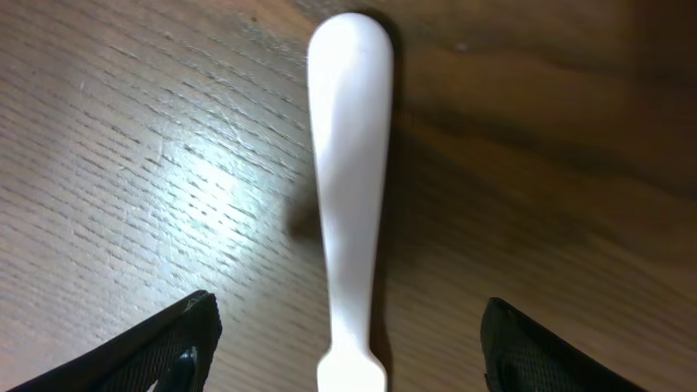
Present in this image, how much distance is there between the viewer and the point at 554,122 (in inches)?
3.87

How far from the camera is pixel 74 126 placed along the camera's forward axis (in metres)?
0.116

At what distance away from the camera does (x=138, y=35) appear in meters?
0.104

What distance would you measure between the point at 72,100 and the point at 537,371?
0.484 ft

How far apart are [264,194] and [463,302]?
0.076 metres

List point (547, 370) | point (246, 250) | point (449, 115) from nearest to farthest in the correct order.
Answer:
point (547, 370) → point (449, 115) → point (246, 250)

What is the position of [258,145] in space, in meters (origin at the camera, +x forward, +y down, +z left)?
(0.110, -0.015, 0.027)

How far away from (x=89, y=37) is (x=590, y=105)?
0.480ft

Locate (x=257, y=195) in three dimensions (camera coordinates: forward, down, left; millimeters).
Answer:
(116, 0, 29)

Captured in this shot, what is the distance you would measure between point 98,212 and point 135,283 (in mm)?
30

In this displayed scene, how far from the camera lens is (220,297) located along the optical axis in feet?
0.430

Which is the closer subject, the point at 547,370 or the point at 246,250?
the point at 547,370

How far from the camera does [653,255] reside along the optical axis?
4.22 inches

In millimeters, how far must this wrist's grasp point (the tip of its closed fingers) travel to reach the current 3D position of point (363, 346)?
34

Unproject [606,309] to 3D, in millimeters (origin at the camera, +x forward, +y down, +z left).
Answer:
(115, 38, -86)

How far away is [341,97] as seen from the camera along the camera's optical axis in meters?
0.097

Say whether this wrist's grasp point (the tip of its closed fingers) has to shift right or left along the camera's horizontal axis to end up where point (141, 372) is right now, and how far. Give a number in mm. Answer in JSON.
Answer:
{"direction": "left", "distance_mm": 36}

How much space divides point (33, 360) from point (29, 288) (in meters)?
0.039

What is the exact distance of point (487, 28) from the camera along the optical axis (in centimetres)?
9.3

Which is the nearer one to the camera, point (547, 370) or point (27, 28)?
point (547, 370)

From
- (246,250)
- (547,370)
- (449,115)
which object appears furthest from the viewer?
(246,250)

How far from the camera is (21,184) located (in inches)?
4.93

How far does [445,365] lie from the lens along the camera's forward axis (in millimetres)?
129

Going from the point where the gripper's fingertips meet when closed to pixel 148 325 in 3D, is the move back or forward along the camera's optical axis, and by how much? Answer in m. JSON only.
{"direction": "back", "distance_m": 0.022}

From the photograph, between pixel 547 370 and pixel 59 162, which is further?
pixel 59 162

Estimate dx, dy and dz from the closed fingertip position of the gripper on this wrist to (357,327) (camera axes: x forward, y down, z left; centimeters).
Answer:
(2.5, 1.0, -0.4)

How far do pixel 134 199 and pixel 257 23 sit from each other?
0.241 feet
